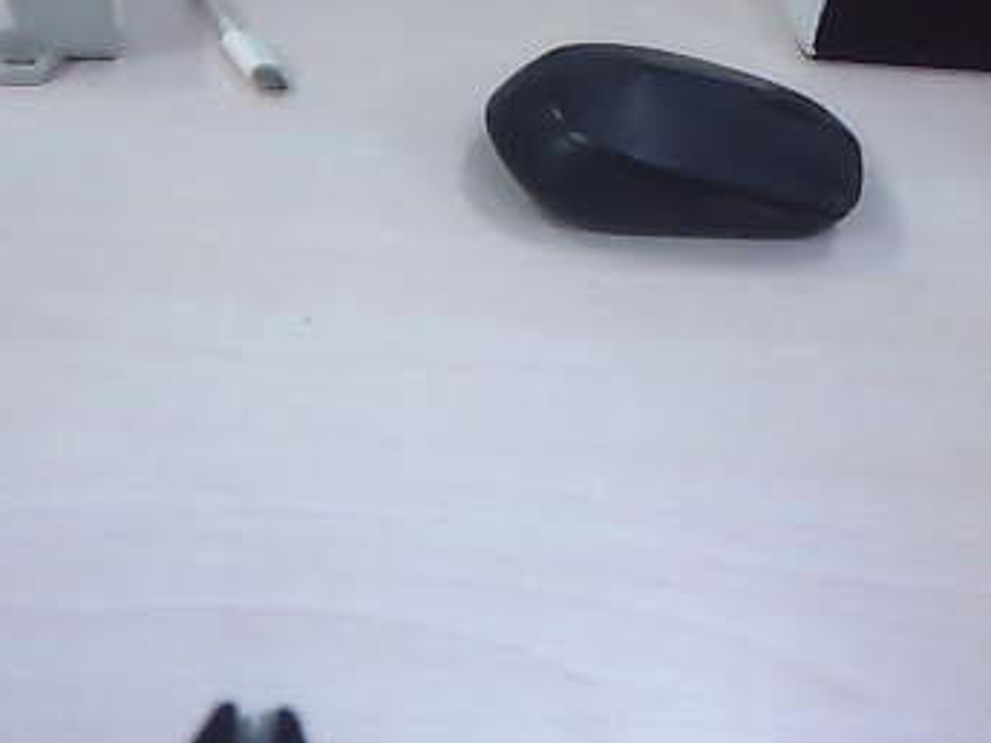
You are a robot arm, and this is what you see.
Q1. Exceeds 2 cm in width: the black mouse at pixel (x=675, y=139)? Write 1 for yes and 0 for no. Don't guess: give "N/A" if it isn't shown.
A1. 1

